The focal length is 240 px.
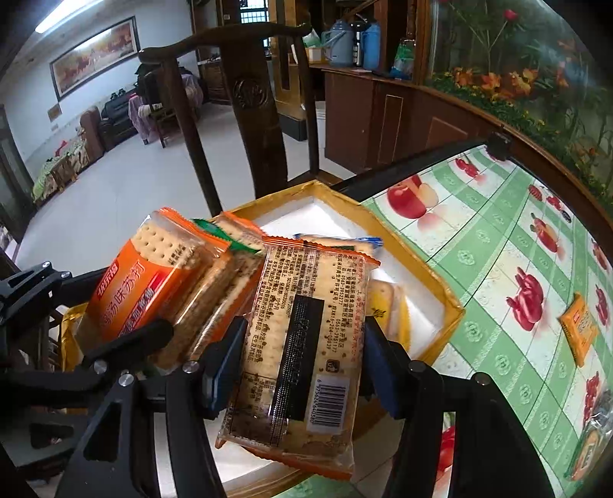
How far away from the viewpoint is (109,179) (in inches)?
77.67

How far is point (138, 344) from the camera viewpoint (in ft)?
0.287

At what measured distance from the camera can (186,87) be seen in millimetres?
2052

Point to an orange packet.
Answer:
[581, 330]

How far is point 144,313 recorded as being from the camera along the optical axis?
0.103 meters

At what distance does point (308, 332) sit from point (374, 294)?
81mm

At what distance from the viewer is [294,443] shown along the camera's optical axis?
7.6 cm

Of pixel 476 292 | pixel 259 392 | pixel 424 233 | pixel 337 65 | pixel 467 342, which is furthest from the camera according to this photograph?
pixel 337 65

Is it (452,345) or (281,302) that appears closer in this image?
(281,302)

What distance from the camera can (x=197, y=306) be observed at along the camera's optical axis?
0.122m

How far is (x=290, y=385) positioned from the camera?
0.092m

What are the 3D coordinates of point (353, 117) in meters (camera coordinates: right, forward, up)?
(0.314, 1.280, 0.897)

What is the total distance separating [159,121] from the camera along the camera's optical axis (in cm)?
203.7

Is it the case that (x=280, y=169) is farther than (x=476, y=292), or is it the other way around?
(x=280, y=169)

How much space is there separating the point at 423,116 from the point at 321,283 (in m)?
1.406

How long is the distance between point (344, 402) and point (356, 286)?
0.059 meters

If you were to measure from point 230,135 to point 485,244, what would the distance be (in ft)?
8.386

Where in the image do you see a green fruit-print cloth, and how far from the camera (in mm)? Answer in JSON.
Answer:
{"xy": [498, 268], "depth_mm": 207}

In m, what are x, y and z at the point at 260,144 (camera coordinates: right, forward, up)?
(-0.112, 0.544, 0.292)
